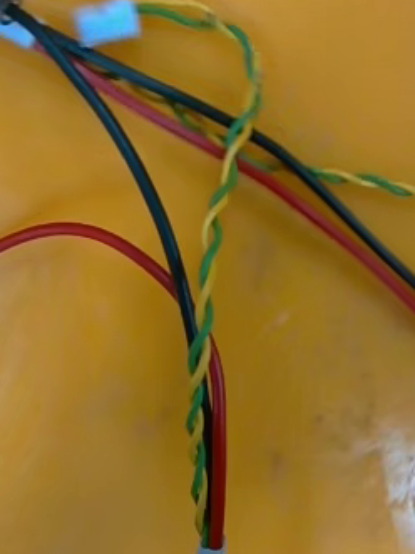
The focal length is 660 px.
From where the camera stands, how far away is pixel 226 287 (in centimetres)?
11.3

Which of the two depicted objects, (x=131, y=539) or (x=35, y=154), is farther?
(x=131, y=539)

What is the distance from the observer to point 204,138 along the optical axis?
104 mm

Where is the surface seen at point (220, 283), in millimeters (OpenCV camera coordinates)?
(2, 1, 113)

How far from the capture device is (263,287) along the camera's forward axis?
0.113 m

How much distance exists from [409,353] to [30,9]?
85 millimetres

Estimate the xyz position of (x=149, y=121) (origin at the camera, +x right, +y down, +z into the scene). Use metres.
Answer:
(-0.009, -0.024, 0.103)

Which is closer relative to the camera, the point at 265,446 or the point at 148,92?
the point at 148,92

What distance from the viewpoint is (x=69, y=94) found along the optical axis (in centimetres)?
10.2

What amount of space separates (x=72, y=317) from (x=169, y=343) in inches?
0.68

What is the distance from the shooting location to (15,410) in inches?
4.71

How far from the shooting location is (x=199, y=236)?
4.32 inches

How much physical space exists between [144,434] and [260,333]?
0.094ft

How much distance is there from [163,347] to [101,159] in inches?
1.34

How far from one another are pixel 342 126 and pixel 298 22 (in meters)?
0.017

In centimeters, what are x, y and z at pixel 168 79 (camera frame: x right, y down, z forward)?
(-0.6, -3.0, 10.1)

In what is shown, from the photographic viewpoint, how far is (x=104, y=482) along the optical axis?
0.411 ft

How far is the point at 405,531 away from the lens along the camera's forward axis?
13.1 cm

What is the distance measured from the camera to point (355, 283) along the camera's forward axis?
113mm
